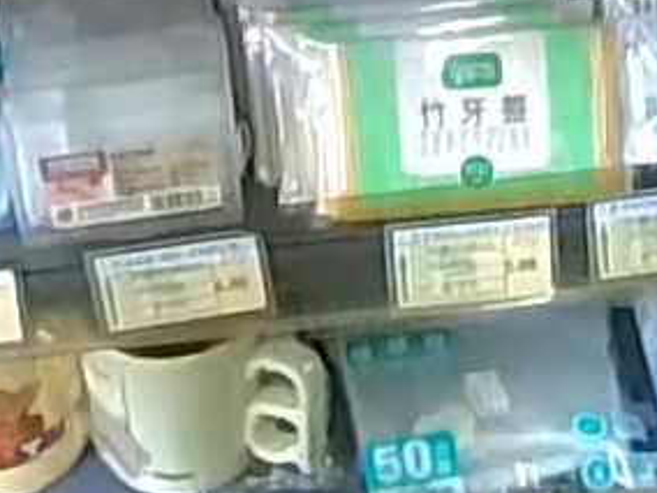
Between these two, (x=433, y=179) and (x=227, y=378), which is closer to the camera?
(x=433, y=179)

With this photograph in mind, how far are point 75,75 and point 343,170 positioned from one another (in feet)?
0.334

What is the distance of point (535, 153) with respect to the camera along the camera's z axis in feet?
1.695

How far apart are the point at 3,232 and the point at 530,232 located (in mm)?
193

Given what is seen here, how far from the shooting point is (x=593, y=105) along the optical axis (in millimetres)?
517

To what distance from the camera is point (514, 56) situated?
512mm

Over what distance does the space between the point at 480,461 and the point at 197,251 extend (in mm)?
182

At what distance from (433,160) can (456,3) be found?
0.060 meters

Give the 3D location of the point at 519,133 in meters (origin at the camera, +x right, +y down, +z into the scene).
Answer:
(0.069, -0.041, 0.515)

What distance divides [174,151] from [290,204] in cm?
5.3

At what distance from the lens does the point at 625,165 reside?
1.709ft

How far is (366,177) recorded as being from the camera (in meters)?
0.517

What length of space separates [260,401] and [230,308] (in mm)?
108

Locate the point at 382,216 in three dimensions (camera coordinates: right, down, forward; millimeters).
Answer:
(20, -11, 520)

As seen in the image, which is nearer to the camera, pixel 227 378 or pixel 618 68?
pixel 618 68

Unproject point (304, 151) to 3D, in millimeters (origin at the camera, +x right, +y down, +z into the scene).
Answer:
(-9, -35, 527)

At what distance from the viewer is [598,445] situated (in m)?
0.626

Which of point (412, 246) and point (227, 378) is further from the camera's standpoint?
point (227, 378)

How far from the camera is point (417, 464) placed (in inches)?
24.83

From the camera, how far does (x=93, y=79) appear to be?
0.513 metres

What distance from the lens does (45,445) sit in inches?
25.76
